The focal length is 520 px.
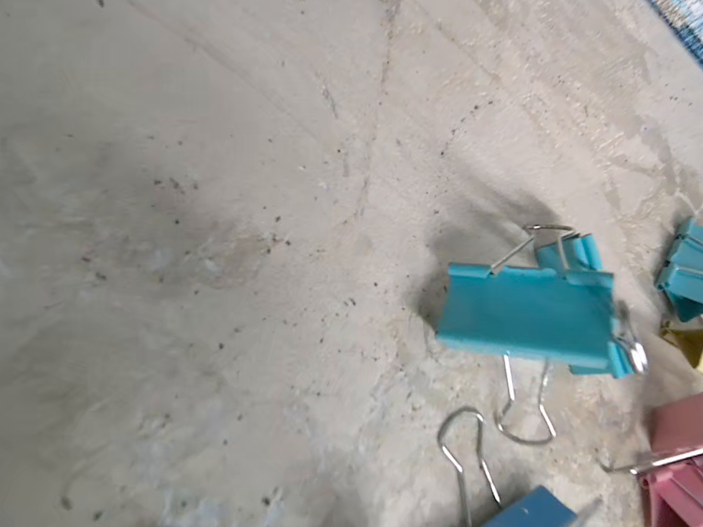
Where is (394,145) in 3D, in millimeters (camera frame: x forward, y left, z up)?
(172, -15, 37)

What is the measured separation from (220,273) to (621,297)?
0.176 meters

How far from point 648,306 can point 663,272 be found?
2.0 cm

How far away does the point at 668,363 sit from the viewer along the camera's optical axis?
0.229 m

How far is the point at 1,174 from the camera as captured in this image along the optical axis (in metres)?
0.121

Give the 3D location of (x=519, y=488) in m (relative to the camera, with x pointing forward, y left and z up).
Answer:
(0.171, -0.058, -0.073)

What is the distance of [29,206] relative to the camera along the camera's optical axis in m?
0.122

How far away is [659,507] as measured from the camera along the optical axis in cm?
19.7

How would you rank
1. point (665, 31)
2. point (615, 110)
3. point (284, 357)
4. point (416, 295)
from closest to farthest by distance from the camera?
point (284, 357), point (416, 295), point (615, 110), point (665, 31)

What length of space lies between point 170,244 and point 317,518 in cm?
7.5

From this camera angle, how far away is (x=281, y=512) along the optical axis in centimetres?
13.3

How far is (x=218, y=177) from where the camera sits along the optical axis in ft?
0.467

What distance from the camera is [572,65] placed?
233 millimetres

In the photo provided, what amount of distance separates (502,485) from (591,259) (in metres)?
0.080

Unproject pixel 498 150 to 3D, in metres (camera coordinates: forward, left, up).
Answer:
(0.196, -0.058, 0.042)

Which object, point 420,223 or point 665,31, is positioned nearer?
point 420,223

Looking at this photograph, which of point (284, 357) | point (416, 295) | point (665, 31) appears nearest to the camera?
point (284, 357)

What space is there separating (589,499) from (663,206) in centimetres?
15.1

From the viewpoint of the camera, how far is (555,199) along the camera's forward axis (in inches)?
8.21

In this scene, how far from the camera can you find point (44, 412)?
4.58 inches

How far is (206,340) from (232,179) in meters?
0.040

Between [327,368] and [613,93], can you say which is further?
[613,93]
